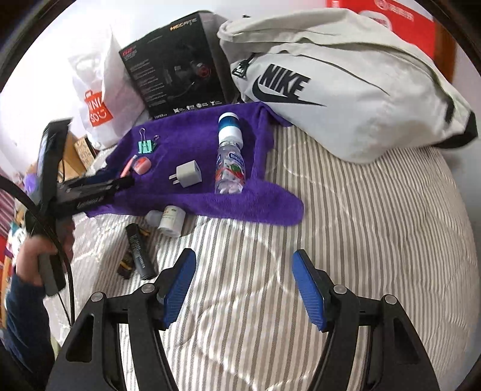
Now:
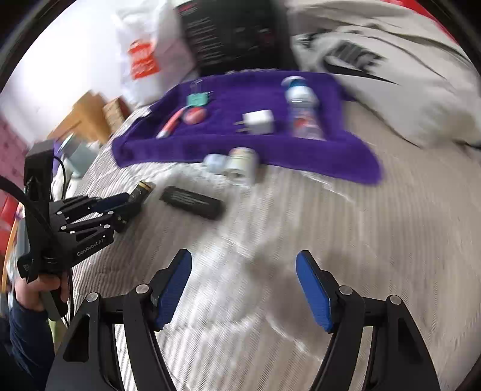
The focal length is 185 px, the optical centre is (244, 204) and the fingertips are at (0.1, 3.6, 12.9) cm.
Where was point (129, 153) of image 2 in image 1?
[93, 206]
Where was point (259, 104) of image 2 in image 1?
[196, 147]
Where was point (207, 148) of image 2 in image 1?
[148, 204]
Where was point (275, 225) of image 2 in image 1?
[199, 273]
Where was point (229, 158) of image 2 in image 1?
[162, 217]
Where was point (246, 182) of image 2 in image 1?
[177, 234]
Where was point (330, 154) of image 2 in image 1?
[246, 204]
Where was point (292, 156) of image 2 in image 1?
[214, 208]
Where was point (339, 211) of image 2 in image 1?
[256, 256]
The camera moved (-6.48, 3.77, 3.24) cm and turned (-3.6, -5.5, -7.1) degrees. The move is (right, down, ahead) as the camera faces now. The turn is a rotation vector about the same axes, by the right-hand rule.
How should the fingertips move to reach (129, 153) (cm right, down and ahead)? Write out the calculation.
Same point in image 1: (93, 206)
Lens distortion: too large to triangulate
Depth ≈ 26.2 cm
Right of the camera ≈ -19.5 cm
Down from the camera ≈ -8.7 cm
From the fingertips = (right, down, depth) - fingertips = (-19.5, -8.7, 26.2) - (0.1, 3.6, 12.9) = (-19.6, -12.3, 13.3) cm
Between the fingers? no
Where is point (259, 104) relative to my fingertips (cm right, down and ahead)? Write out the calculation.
Same point in image 1: (196, 147)
Lens distortion: too large to triangulate
Depth ≈ 27.1 cm
Right of the camera ≈ 2.4 cm
Down from the camera ≈ -16.4 cm
From the fingertips = (right, down, depth) - fingertips = (2.4, -16.4, 27.1) - (0.1, 3.6, 12.9) = (2.3, -20.0, 14.2) cm
Between the fingers? no
